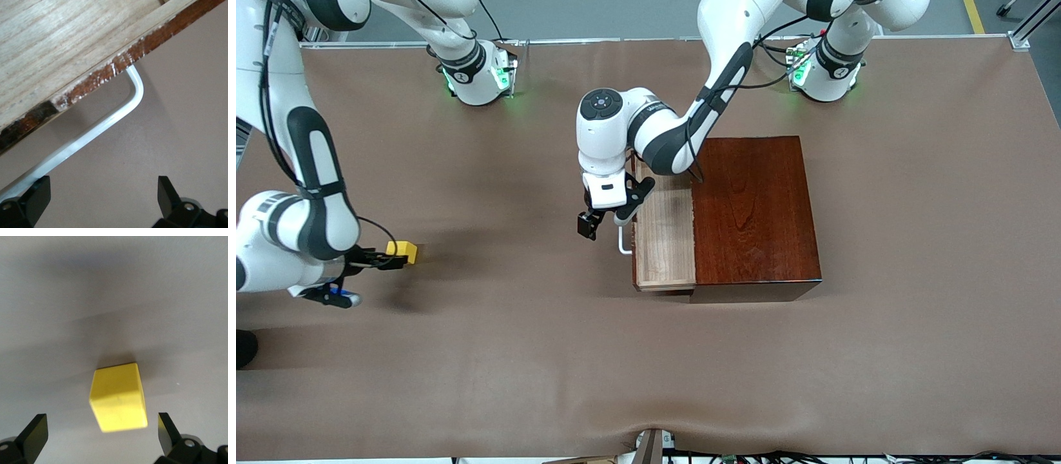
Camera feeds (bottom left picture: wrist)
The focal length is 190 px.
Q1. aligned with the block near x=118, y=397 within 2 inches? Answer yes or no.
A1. Yes

